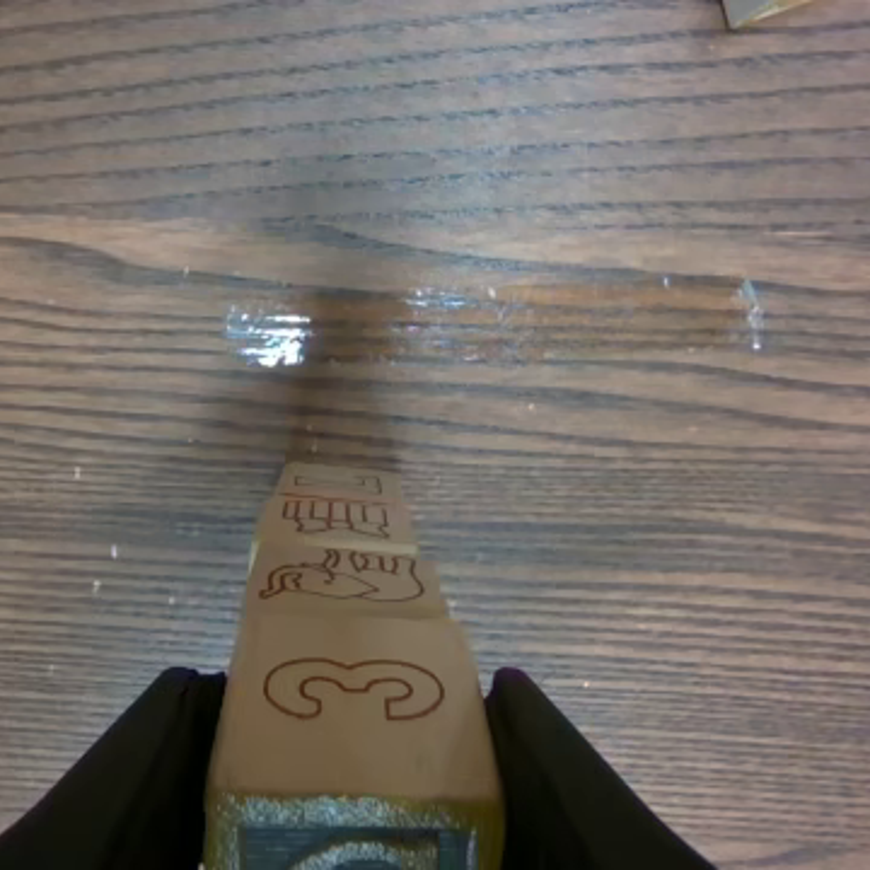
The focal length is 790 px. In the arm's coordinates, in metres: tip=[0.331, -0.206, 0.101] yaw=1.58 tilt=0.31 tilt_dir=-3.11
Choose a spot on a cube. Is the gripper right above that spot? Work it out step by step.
Cube: at (354, 776)
Spot straight below the gripper: (318, 714)
Gap right in the image ≈ 0.004 m
Gap up in the image ≈ 0.004 m
Image right, in the arm's axes = (cos(yaw), sin(yaw)) = (cos(1.58), sin(1.58)) = (-0.009, 1.000)
Image up, in the arm's axes = (-sin(yaw), cos(yaw)) = (-1.000, -0.009)
Move = gap right × image right + gap up × image up = 0.004 × (-0.009, 1.000) + 0.004 × (-1.000, -0.009) = (-0.004, 0.004) m
Goal = tip + move = (0.331, -0.206) + (-0.004, 0.004) = (0.327, -0.202) m
Length of the move = √((-0.004)² + 0.004²) = 0.006 m
Lined up (within 0.02 m)? 0.006 < 0.02, so yes
